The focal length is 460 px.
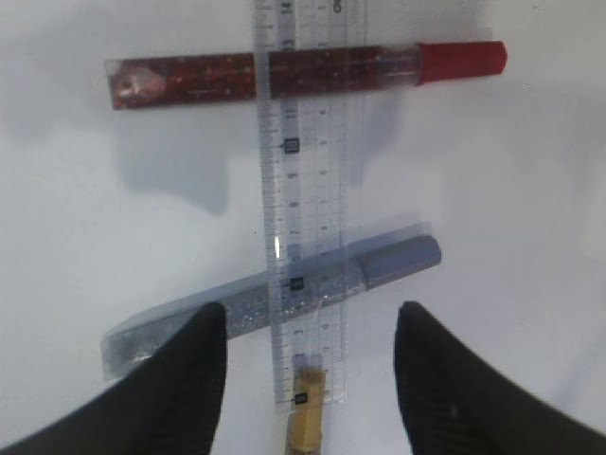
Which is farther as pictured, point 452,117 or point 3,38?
point 452,117

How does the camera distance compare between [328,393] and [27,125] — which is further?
[328,393]

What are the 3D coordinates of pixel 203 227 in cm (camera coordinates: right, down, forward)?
(-3.5, 0.6, 16.5)

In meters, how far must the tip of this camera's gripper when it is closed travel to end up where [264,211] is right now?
0.060

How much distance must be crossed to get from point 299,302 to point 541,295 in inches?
4.82

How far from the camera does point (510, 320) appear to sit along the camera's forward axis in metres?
0.220

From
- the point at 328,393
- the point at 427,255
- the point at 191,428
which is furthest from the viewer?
the point at 328,393

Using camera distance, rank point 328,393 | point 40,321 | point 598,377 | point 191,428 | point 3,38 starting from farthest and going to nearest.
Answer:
point 598,377
point 328,393
point 40,321
point 3,38
point 191,428

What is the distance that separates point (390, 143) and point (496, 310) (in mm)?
100

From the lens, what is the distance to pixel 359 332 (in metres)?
0.199

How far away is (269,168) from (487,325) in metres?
0.130

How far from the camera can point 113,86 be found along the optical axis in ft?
0.448

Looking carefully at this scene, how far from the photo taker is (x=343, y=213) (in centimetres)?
17.8

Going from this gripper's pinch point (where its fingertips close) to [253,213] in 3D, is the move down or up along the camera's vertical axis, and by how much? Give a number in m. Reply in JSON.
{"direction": "up", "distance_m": 0.031}

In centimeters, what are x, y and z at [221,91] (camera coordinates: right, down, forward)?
(-2.5, -3.7, 14.3)

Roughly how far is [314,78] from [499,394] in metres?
0.106

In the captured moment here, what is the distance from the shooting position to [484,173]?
190 millimetres

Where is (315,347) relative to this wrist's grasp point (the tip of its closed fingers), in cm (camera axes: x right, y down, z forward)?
(0.3, 2.5, 7.4)

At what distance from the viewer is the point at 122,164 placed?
0.151 meters

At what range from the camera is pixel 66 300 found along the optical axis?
0.160 meters

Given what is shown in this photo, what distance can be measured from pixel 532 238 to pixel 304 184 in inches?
4.33

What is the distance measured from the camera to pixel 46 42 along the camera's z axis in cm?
13.4

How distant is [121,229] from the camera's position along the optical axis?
0.157 m

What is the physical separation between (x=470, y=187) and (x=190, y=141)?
112mm

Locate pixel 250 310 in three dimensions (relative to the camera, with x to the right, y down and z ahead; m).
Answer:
(-0.020, 0.036, 0.172)

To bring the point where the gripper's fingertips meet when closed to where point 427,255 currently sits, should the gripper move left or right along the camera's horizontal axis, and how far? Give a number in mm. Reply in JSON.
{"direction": "right", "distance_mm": 47}

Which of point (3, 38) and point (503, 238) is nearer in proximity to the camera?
point (3, 38)
